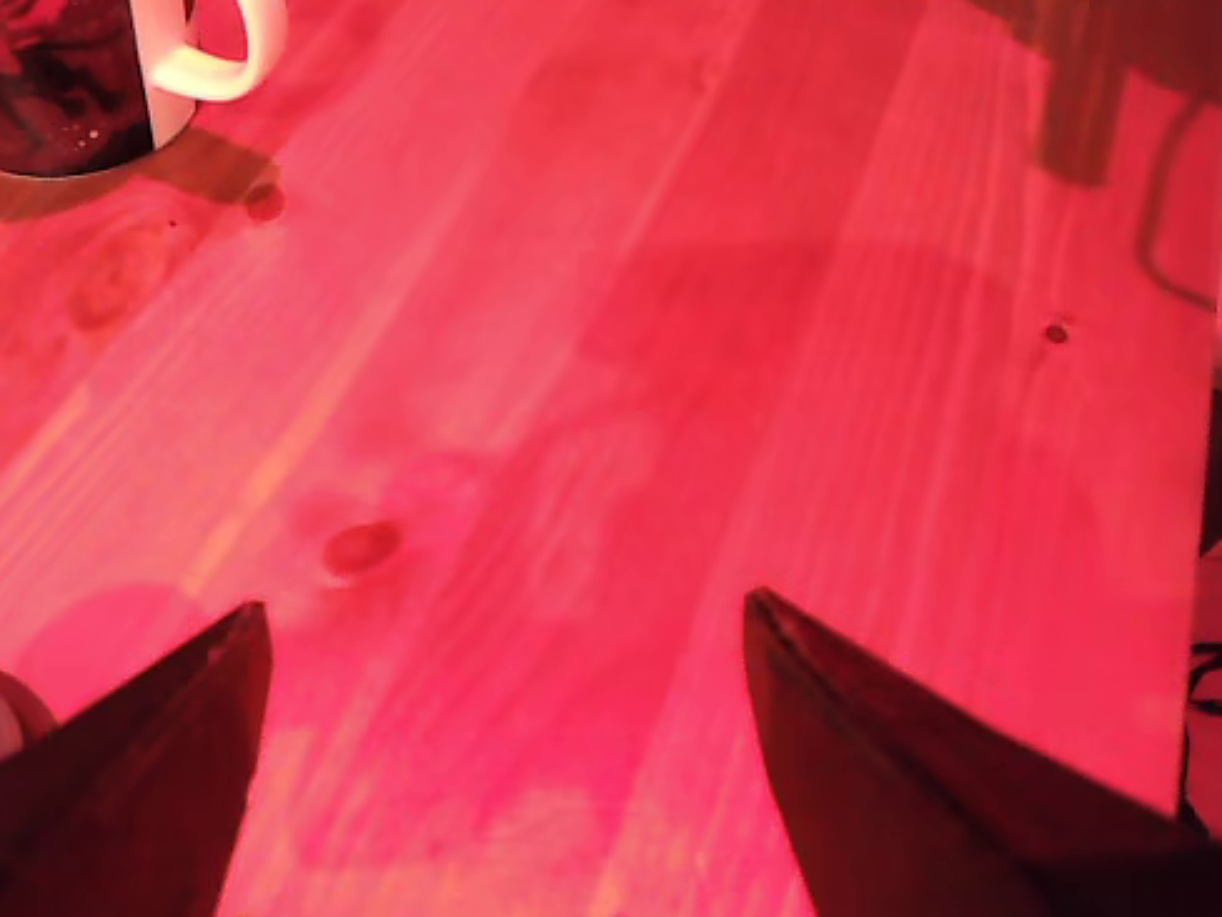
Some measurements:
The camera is 197 millimeters above the table.
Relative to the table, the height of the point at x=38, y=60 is 37 millimeters.
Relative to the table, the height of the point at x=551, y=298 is 0 millimeters.
